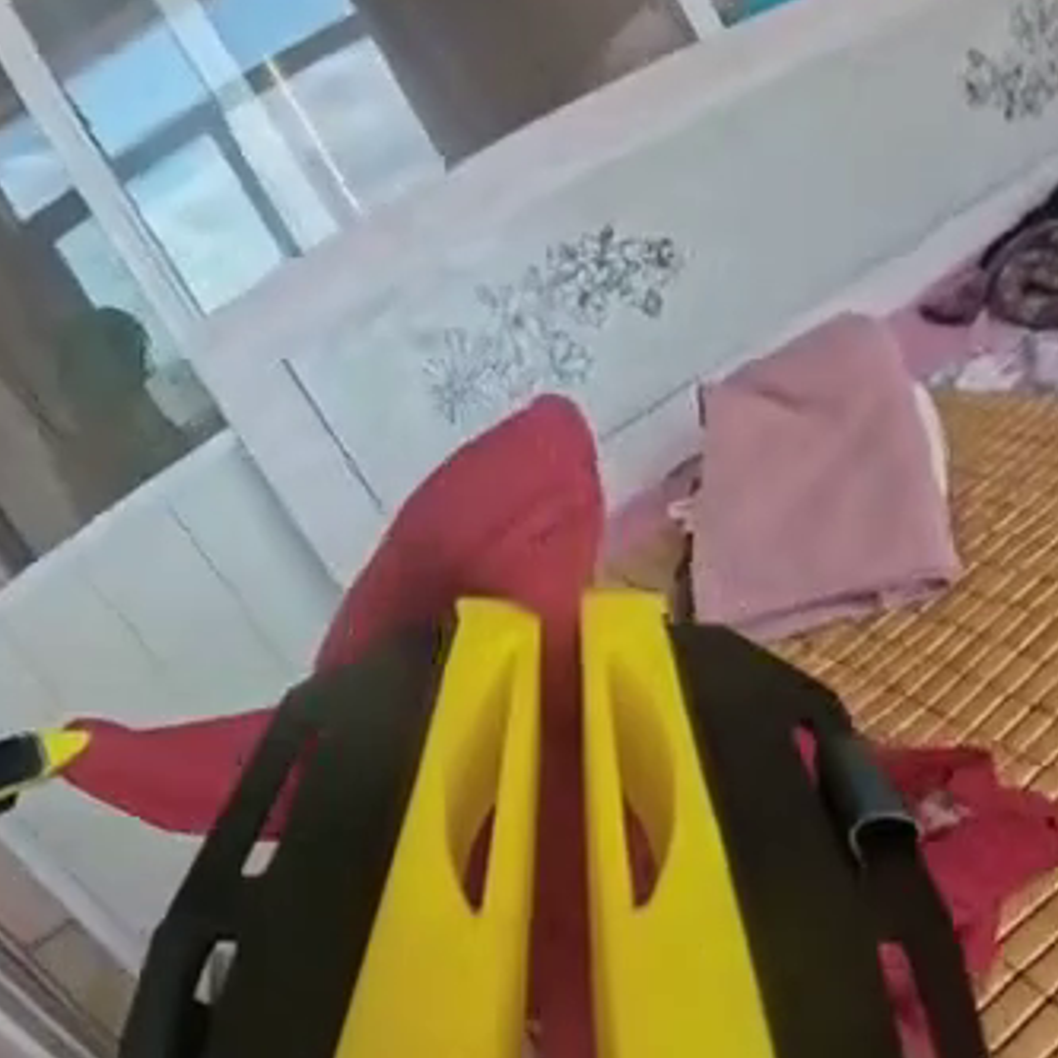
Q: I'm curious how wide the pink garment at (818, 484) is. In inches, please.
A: 9.4in
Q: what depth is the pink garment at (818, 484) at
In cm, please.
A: 79.9cm
